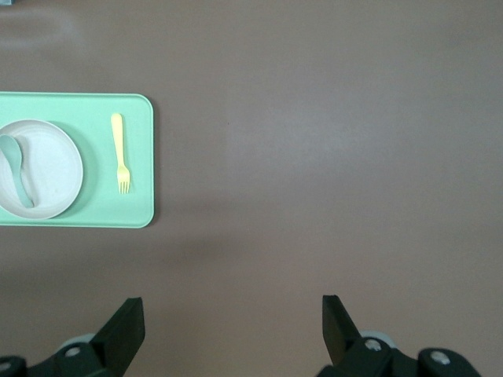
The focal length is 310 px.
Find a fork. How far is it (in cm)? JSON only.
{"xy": [122, 173], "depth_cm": 60.5}
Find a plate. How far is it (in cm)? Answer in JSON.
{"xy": [51, 169], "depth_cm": 60.6}
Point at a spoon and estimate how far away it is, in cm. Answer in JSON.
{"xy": [9, 145], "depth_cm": 58.7}
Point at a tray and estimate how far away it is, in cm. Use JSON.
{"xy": [81, 114], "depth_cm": 59.9}
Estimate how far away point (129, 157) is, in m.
0.60
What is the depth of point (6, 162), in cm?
60.0
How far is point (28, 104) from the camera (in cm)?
59.8
